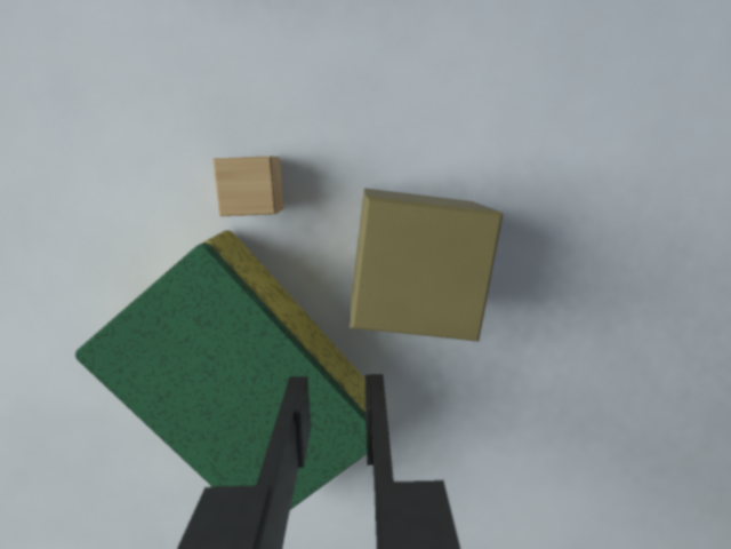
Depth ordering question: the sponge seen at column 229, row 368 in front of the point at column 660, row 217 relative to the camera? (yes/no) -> Yes
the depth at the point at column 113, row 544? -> 24.6 cm from the camera.
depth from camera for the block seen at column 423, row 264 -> About 16.4 cm from the camera.
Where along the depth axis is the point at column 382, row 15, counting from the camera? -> 18.8 cm, roughly.
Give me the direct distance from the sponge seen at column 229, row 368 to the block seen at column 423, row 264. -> I get 8.5 cm.
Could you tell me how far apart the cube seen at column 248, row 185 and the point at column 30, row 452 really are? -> Close to 17.8 cm.
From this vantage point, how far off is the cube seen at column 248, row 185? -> 18.1 cm or so.
